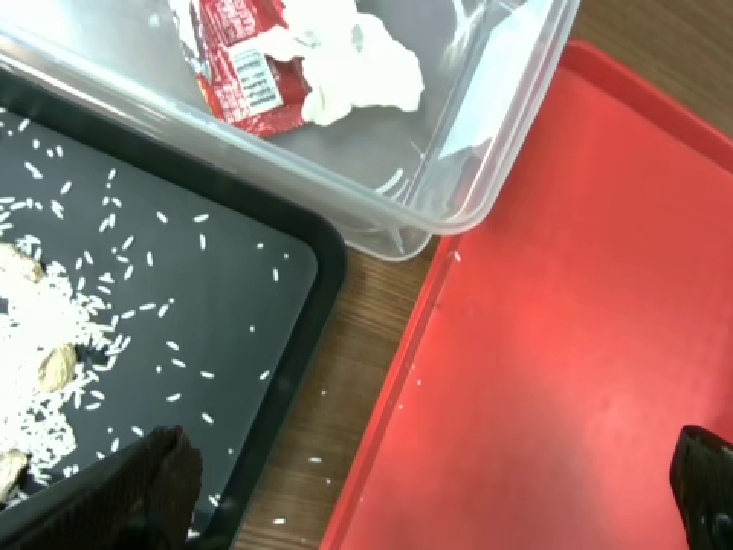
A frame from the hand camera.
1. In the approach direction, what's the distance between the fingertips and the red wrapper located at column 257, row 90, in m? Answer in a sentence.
Measured along the approach axis, the fingertips are short of the red wrapper located at column 257, row 90 by 0.189 m.
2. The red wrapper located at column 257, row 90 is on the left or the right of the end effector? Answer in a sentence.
With the gripper as reference, the red wrapper located at column 257, row 90 sits to the left.
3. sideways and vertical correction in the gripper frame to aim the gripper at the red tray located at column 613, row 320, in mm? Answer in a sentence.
To center the red tray located at column 613, row 320 on the tool axis, the gripper moves 118 mm to the right and 99 mm down.
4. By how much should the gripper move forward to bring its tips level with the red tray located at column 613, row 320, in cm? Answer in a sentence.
In the pointing direction, the distance still to close between the jaws and the red tray located at column 613, row 320 is 21.3 cm.
